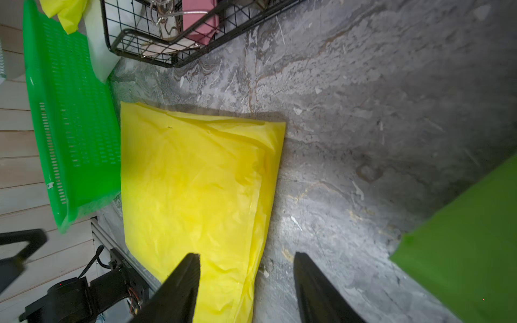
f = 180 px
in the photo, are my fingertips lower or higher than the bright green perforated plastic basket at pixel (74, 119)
lower
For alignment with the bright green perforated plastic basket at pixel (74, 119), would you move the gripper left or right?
left
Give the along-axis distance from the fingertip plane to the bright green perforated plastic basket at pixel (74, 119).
about 21.4 cm
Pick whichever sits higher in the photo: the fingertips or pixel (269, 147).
pixel (269, 147)
